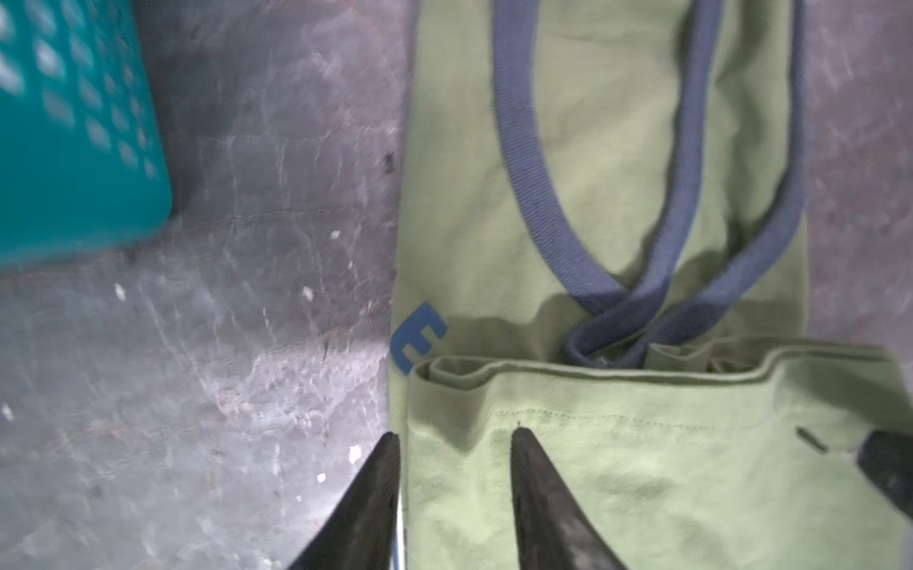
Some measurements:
[request] In a left-to-right mirrored copy of this picture, which half holds the part of the cloth seen at 695,479: left or right?
(1) left
(2) right
[reply] (1) left
[request] Suppose a fan blew on the cloth seen at 695,479 from the side that faces away from the centre of the picture. Which way would it get pushed, right or left?
(1) right
(2) left
[reply] (2) left
[request] Compared with the right side of the image, does the left side show less or more of the teal basket seen at 83,175?
(1) more
(2) less
[reply] (1) more
